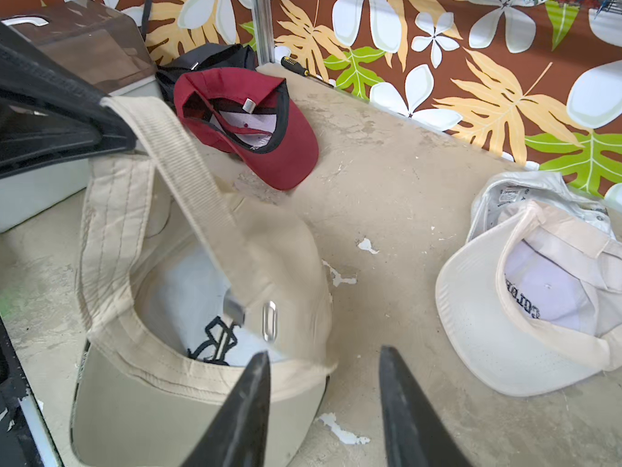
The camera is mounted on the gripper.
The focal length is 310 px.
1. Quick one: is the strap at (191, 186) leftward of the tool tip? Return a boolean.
True
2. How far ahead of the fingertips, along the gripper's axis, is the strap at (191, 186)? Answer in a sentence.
The forward distance from the fingertips along the tool axis to the strap at (191, 186) is 0.05 meters.
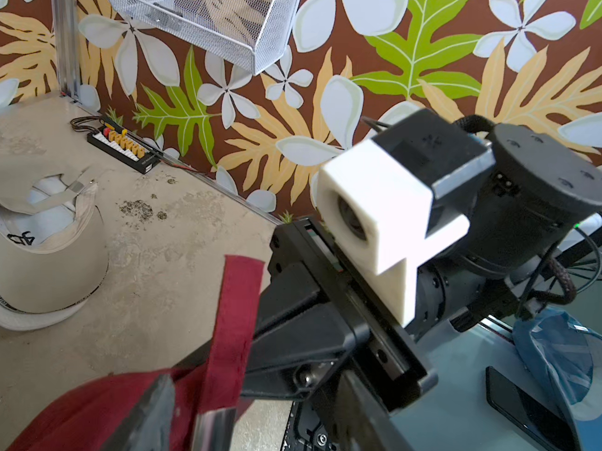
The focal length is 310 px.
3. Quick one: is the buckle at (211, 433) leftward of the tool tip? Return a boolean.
True
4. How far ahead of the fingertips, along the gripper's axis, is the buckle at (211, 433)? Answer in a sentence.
The forward distance from the fingertips along the tool axis to the buckle at (211, 433) is 0.01 meters.
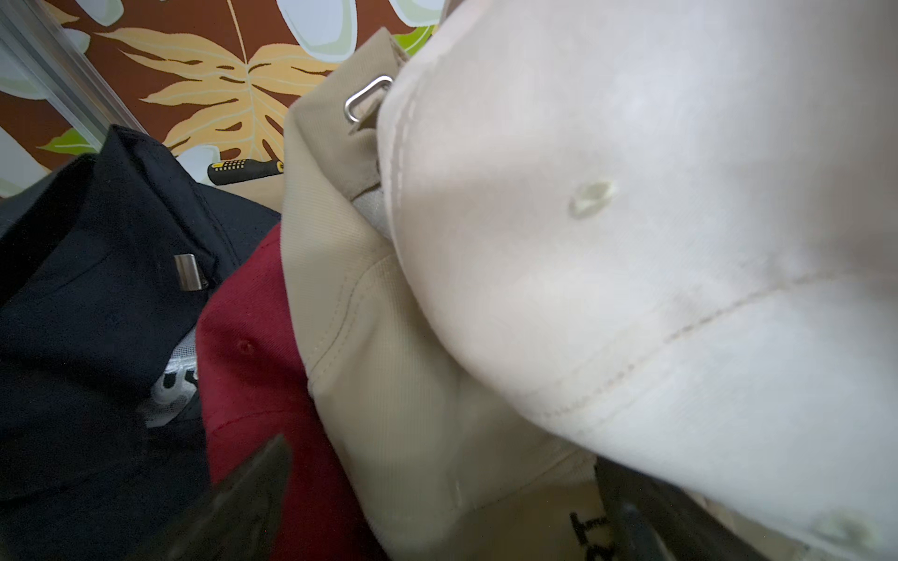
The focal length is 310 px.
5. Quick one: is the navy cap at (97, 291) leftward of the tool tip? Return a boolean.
True
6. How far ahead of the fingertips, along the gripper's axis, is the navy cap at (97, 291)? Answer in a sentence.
The forward distance from the fingertips along the tool axis to the navy cap at (97, 291) is 0.11 meters.
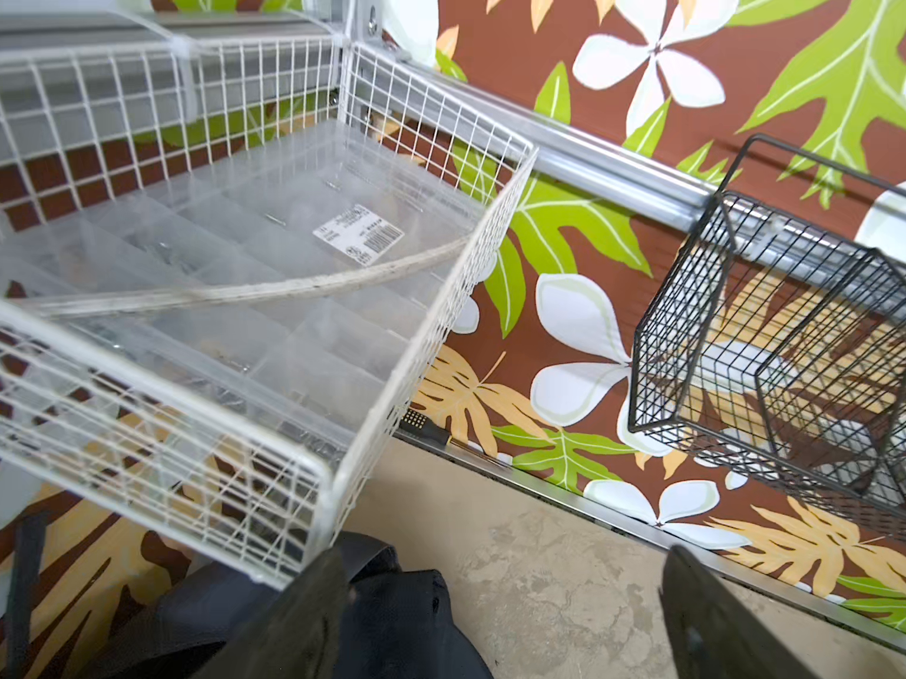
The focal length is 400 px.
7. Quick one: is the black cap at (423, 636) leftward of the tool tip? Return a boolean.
True
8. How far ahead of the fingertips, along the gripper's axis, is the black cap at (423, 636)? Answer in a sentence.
The forward distance from the fingertips along the tool axis to the black cap at (423, 636) is 0.12 meters.
